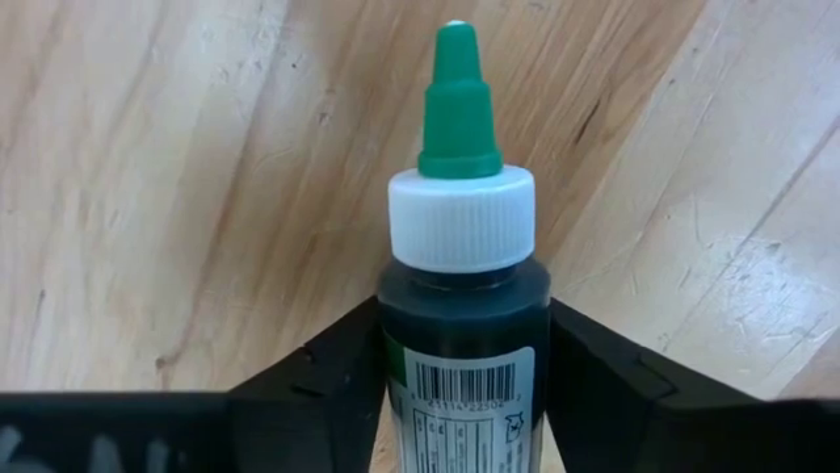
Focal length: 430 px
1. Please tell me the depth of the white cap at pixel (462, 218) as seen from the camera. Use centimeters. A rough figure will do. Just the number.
7
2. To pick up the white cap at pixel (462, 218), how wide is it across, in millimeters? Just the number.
15
